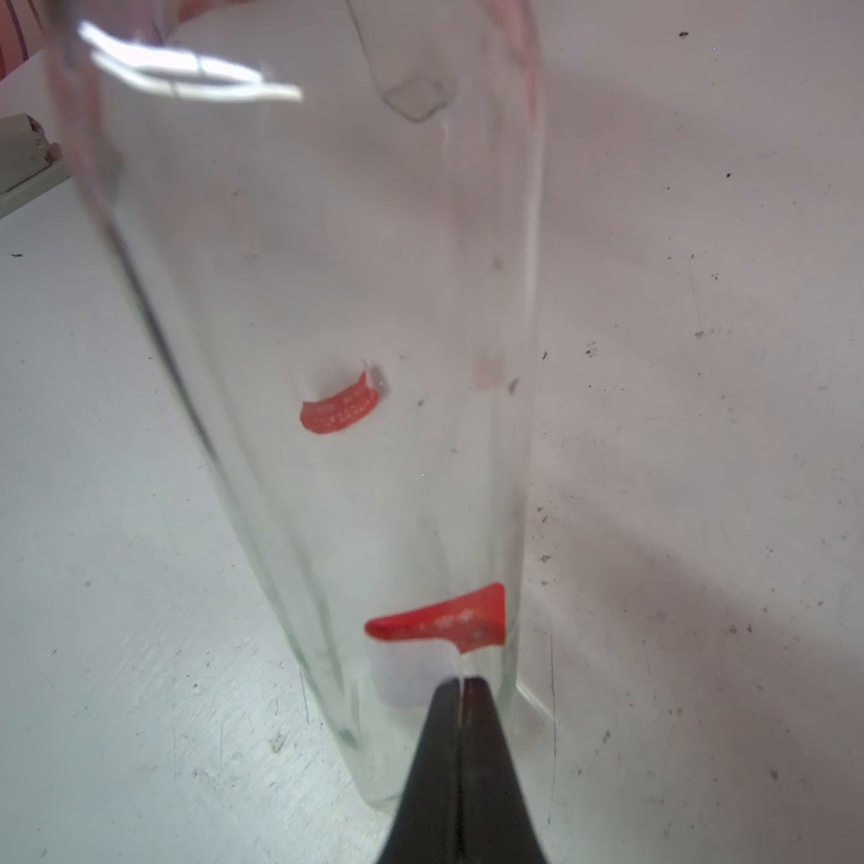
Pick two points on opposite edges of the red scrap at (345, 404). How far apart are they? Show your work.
Physical size: about 4.3 cm
Edge pixels: (304, 427), (380, 386)
Apparent size = sqrt((380 - 304)^2 + (427 - 386)^2) = 86 px
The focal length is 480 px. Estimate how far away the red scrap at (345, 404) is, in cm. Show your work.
Distance = focal length * physical size / apparent size = 480 * 4.3 / 86 = 24.0 cm
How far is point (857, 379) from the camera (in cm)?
22.4
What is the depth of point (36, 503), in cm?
25.7
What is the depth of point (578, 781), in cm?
17.9
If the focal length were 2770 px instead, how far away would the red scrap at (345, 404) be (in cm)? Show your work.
Distance = focal length * physical size / apparent size = 2770 * 4.3 / 86 = 138.5 cm
